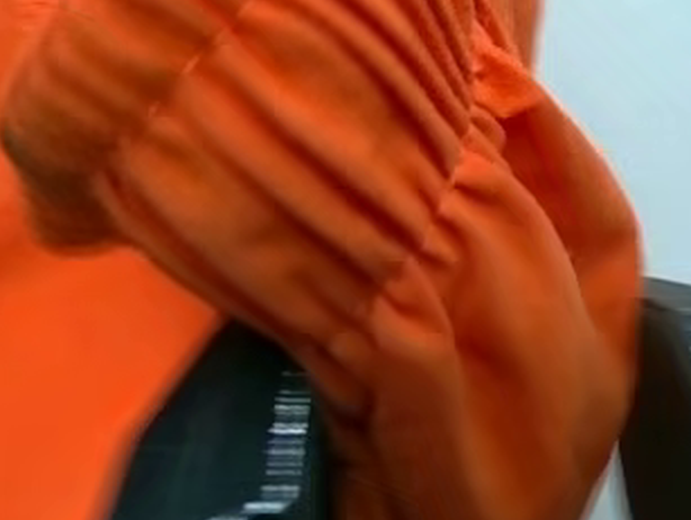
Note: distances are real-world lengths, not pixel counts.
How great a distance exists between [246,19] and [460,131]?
0.018 metres

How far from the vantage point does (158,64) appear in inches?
2.41

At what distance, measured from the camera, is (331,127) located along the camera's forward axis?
6.3 cm

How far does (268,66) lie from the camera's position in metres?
0.063

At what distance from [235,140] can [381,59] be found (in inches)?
0.47

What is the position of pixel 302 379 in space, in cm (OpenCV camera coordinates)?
(-0.3, 0.9, 6.6)

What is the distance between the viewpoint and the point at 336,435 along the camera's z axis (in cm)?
6.7

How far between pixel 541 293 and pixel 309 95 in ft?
0.077

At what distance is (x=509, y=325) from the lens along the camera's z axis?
0.220 feet

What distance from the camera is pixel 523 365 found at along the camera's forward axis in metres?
0.068

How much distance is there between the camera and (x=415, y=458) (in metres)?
0.067

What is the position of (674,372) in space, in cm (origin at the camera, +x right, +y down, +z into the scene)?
(2.6, 0.9, 6.9)

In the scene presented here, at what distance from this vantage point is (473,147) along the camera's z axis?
0.069m

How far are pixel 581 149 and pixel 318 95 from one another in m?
0.028

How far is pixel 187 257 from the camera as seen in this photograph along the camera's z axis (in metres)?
0.064

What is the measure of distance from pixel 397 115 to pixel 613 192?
0.026 meters

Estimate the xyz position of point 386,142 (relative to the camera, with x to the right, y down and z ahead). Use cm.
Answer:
(0.3, -0.9, 6.5)
